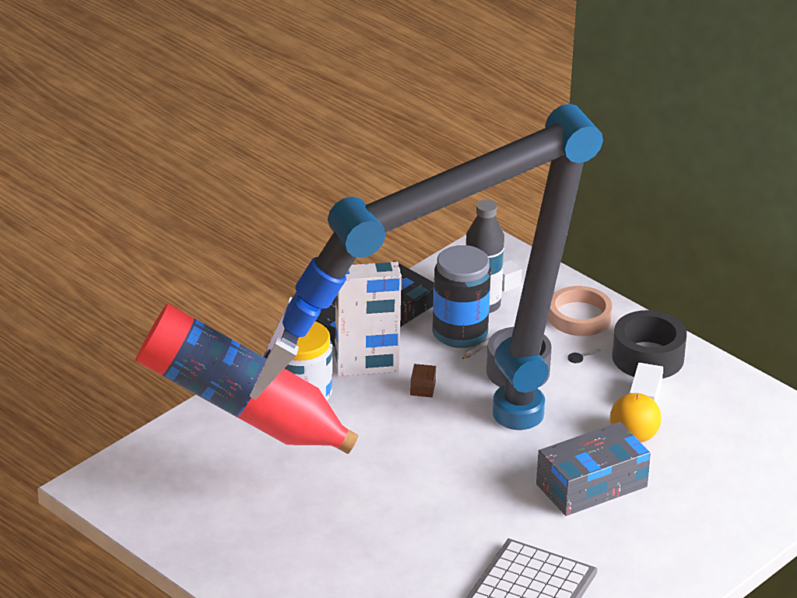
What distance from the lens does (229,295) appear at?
5.331 m

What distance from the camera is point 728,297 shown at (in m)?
4.222

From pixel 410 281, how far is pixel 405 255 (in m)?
1.412

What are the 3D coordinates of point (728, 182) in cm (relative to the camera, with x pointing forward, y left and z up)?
(411.4, -50.4, 17.8)

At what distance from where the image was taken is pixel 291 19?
20.360 ft

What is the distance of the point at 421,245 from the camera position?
548.4 cm

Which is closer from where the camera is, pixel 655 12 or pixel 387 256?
pixel 655 12

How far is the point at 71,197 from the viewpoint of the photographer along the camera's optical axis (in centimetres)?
559.9

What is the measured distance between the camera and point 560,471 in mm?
3651

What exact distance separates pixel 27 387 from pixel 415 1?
1655 mm

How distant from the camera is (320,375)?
381.7cm

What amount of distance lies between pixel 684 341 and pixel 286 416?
666 mm

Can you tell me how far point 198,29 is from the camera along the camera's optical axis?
6160mm

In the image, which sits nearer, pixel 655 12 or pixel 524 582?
pixel 524 582

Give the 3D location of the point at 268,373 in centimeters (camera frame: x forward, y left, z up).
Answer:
(353.3, 17.0, -9.7)

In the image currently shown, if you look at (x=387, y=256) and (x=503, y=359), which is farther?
(x=387, y=256)

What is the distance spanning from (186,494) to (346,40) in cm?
259.3
